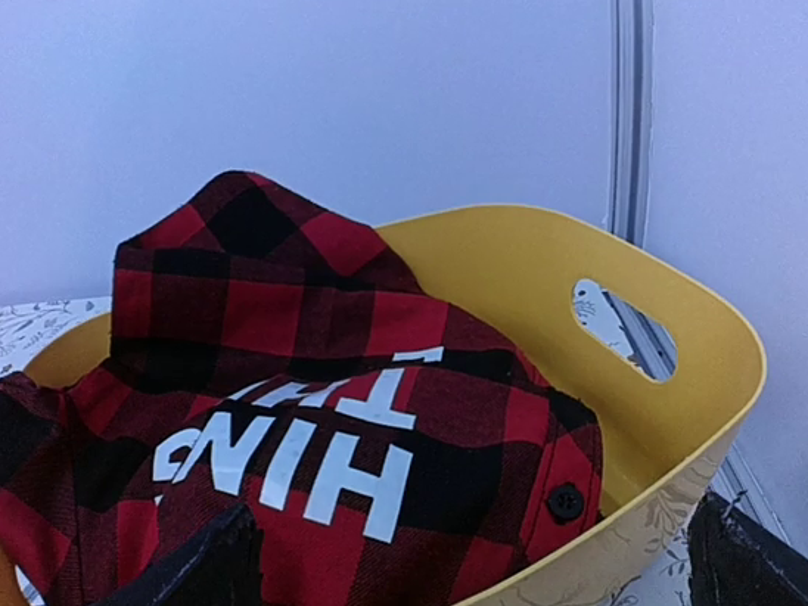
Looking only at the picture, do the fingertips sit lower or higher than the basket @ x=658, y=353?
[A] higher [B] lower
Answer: [B] lower
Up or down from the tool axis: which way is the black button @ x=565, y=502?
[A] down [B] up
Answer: [A] down
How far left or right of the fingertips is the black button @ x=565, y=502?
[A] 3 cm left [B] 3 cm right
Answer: [B] 3 cm right
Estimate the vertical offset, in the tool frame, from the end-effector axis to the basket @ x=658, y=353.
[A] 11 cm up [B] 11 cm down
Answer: [B] 11 cm down
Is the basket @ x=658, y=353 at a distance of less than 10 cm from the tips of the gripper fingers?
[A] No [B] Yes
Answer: [A] No
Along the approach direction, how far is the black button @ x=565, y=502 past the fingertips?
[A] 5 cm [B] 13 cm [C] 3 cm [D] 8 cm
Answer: [A] 5 cm
